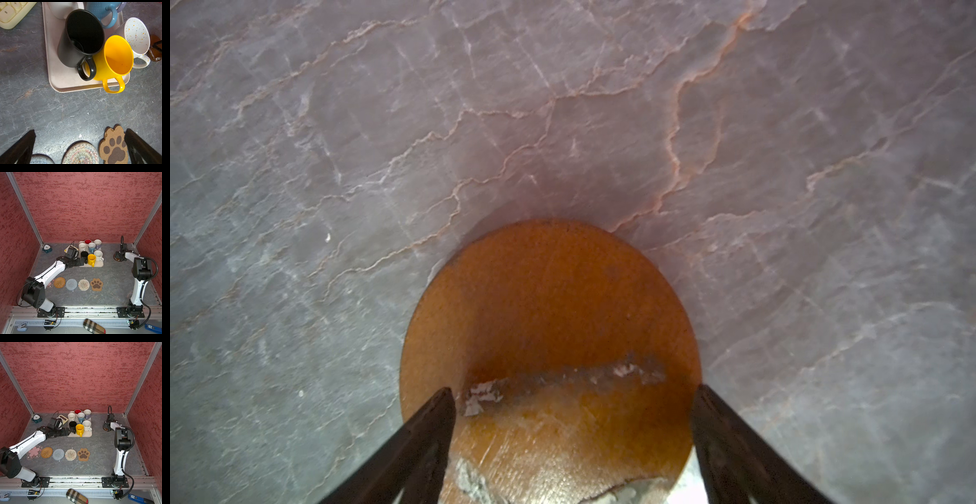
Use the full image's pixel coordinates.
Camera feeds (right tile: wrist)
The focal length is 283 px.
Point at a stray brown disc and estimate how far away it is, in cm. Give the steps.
Position in the image: (548, 305)
Opposite edges: (400, 361), (699, 361)
Apparent size = 699 - 400 = 299 px
True size ≈ 10.9 cm
Depth = focal length * true size / apparent size = 283 * 10.9 / 299 = 10.3 cm
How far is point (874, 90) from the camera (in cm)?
11.1
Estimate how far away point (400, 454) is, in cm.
6.8
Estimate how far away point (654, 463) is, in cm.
9.8
